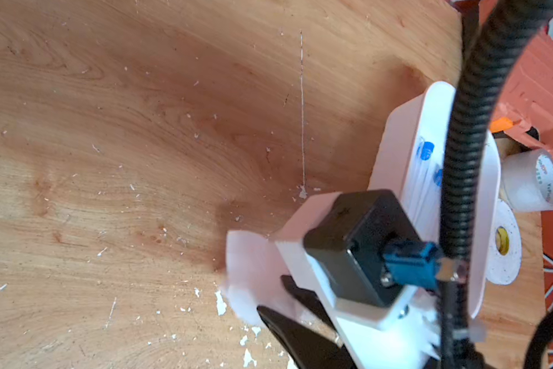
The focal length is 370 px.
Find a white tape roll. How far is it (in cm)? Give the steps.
Pixel: (506, 249)
Opposite edges: (501, 284), (511, 210)
Apparent size = √((511 − 501)² + (284 − 210)²) = 75 px
Real size ≈ 11.6 cm
Distance = focal length × real size ÷ apparent size = 370 × 11.6 ÷ 75 = 57.2 cm
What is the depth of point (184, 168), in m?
0.329
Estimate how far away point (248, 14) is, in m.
0.387
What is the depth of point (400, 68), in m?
0.511
